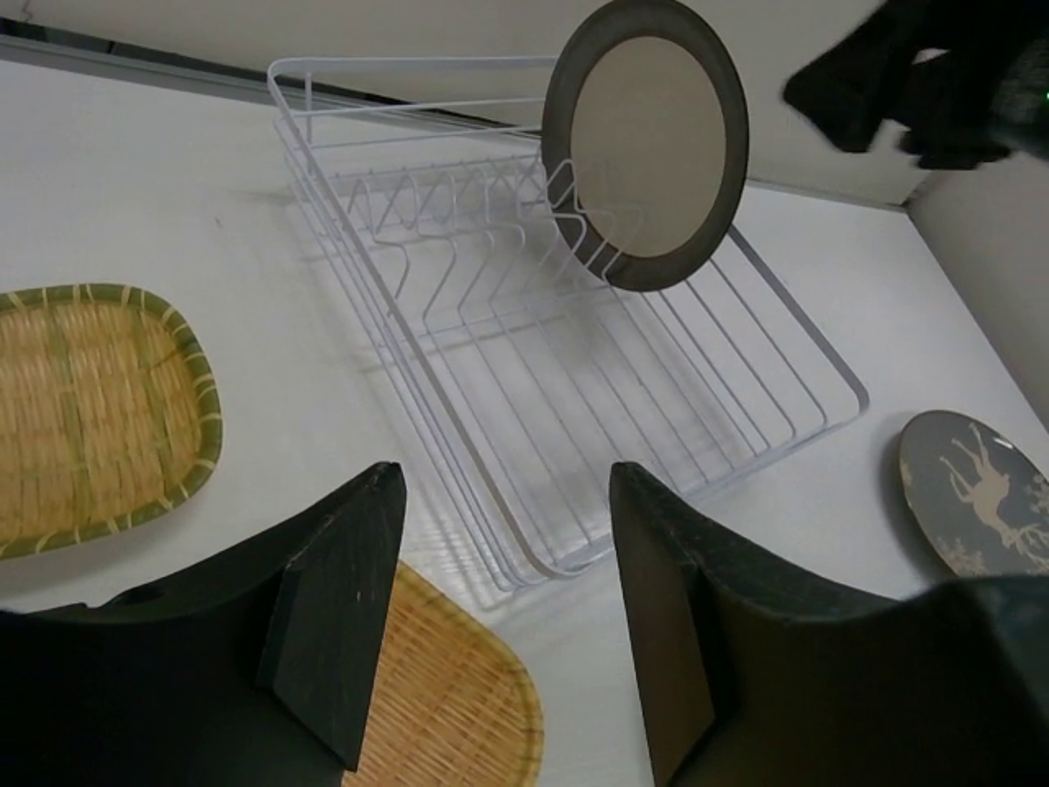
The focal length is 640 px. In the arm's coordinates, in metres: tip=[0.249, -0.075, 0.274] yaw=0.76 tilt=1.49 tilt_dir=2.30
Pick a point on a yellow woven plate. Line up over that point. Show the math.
Yellow woven plate: pixel (445, 707)
Going straight down, the gripper lands at: (366, 685)
Offset right in the image ≈ 0.044 m
Offset up in the image ≈ -0.012 m
Image right, in the arm's axes = (cos(yaw), sin(yaw)) = (cos(0.76), sin(0.76)) = (0.725, 0.689)
Image up, in the arm's axes = (-sin(yaw), cos(yaw)) = (-0.689, 0.725)
Move = offset right × image right + offset up × image up = 0.044 × (0.725, 0.689) + (-0.012) × (-0.689, 0.725) = (0.040, 0.022) m
Target = tip + move = (0.249, -0.075) + (0.040, 0.022) = (0.289, -0.053) m
Length of the move = √(0.040² + 0.022²) = 0.046 m
Lined up before moving (within 0.02 m)? 0.046 ≥ 0.02, so no
